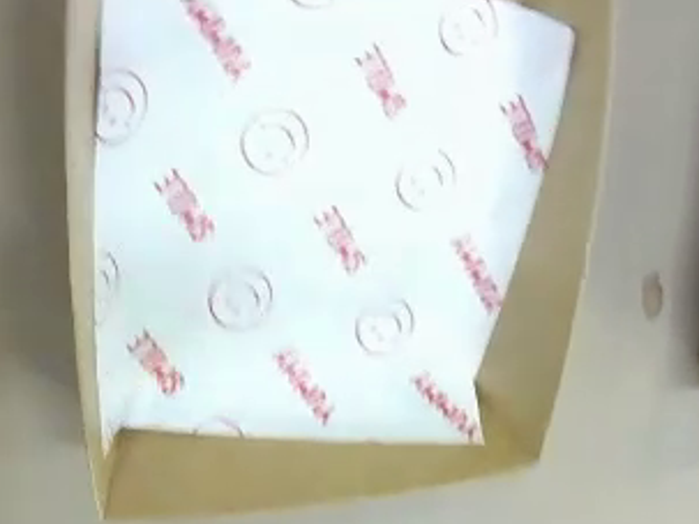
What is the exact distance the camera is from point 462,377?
0.259m

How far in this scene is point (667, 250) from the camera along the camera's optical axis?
27.5cm

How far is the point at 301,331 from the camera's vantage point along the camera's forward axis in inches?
9.27

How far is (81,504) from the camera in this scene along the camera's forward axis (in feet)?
0.759

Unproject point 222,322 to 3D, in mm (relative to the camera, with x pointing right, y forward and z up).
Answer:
(-34, 226, -16)

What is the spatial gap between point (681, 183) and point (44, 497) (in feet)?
0.743

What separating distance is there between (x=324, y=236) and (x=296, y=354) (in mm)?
35

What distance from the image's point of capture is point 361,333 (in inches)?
9.54

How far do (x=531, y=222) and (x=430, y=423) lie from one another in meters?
0.068

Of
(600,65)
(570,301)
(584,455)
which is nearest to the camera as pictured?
(600,65)

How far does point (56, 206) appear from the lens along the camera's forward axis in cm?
20.1

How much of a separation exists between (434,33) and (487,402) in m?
0.114

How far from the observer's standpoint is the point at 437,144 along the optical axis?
22.9 centimetres

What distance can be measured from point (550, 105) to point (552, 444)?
4.88 inches

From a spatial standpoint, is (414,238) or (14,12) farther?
(414,238)

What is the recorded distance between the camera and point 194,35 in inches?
7.63

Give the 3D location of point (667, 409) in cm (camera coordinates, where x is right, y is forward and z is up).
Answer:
(12.3, 30.2, -5.4)

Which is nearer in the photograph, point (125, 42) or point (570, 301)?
point (125, 42)

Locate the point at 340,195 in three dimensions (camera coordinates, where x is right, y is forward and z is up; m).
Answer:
(-0.002, 0.225, 0.018)

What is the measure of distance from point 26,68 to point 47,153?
22mm

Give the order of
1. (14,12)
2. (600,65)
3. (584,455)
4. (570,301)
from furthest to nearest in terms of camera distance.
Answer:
(584,455) > (570,301) > (600,65) > (14,12)

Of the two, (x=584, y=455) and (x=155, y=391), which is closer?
(x=155, y=391)

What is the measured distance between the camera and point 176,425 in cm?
22.9
